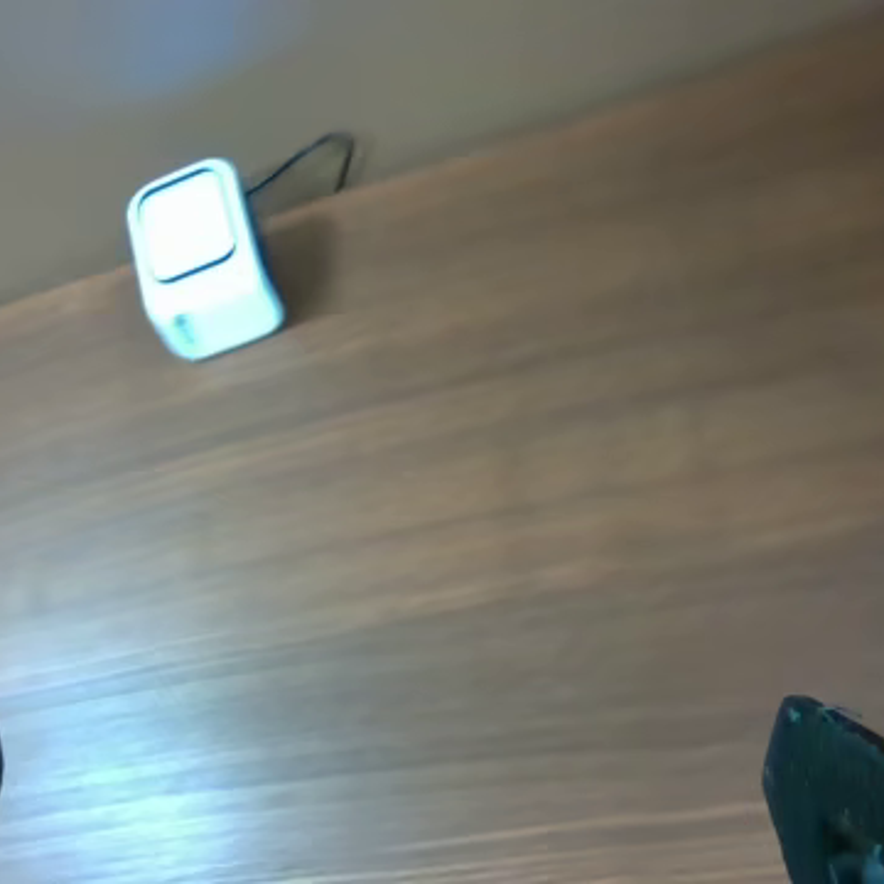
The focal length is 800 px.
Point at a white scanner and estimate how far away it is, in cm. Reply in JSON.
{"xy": [207, 293], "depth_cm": 57.2}
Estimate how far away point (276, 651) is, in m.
0.472
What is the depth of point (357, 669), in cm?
45.0
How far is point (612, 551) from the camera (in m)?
0.438
